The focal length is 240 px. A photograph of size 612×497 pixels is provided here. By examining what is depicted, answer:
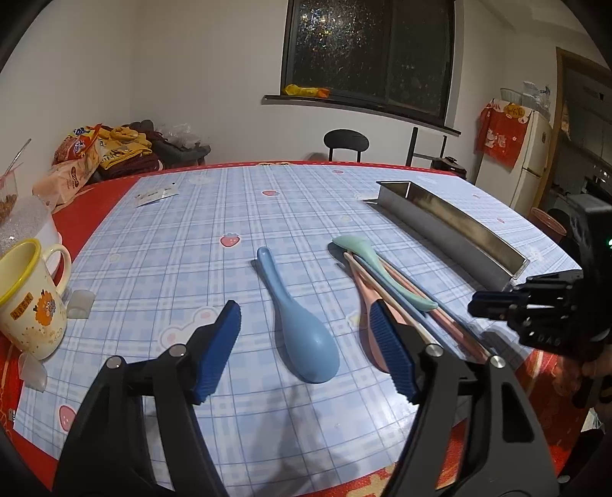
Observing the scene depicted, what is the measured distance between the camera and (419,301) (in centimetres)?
20.1

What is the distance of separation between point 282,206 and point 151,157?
618 mm

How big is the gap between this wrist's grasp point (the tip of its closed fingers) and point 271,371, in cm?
6.6

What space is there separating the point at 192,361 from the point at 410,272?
254 mm

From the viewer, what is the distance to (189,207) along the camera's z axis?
0.354 m

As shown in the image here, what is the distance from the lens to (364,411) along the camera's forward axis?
129 mm

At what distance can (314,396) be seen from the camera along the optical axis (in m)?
0.138

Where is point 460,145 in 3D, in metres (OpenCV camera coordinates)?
(1.355, -0.875, 1.608)

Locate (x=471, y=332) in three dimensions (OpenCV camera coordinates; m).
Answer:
(0.165, 0.087, 0.180)

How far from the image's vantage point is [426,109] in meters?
1.505

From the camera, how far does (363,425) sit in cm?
12.0

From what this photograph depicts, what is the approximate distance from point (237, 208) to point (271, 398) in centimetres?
29.1

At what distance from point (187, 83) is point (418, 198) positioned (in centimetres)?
123.6

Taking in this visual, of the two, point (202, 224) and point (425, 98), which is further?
point (425, 98)

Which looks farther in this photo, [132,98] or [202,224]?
[132,98]

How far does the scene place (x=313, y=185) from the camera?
46.7 centimetres

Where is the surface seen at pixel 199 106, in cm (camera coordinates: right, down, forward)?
(-56.5, -74.2, 100.2)

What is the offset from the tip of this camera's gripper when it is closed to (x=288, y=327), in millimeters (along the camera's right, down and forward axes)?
(-14, 28, 44)

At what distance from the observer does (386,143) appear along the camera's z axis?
1.442m

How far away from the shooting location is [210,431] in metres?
0.107

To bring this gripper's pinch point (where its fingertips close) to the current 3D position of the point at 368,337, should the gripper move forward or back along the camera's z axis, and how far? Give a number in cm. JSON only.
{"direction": "forward", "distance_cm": 5.1}

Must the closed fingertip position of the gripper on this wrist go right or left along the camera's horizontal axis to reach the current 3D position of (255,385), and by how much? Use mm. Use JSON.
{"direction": "left", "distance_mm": 35}

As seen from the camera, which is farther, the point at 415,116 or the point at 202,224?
the point at 415,116

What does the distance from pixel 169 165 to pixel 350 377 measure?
102.2 cm

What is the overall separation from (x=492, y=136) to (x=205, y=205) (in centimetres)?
219.9

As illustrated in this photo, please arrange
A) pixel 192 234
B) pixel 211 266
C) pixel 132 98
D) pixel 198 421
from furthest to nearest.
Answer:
pixel 132 98
pixel 192 234
pixel 211 266
pixel 198 421

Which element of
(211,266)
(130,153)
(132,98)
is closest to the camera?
(211,266)
